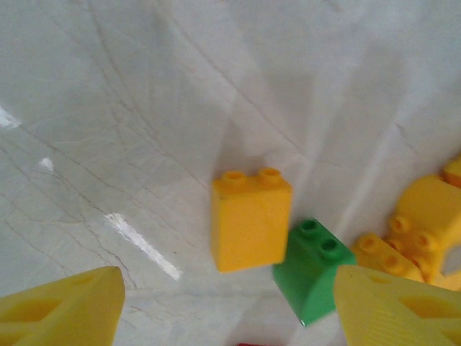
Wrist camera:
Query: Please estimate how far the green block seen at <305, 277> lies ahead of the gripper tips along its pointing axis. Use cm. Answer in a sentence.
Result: Counting only the direction the gripper points, the green block seen at <305, 277> is ahead of the jaw tips by 2.4 cm.
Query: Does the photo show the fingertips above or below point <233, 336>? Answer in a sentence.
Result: In the photo, the fingertips are above point <233, 336>.
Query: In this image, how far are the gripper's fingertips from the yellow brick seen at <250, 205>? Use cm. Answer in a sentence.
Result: The yellow brick seen at <250, 205> sits 3.1 cm from the gripper's fingertips.
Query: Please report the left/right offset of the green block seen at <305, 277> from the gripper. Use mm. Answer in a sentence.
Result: To line the gripper up with the green block seen at <305, 277>, it needs to move 34 mm right.
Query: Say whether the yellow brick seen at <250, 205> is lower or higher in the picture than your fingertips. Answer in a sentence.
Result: The yellow brick seen at <250, 205> is higher in the picture.
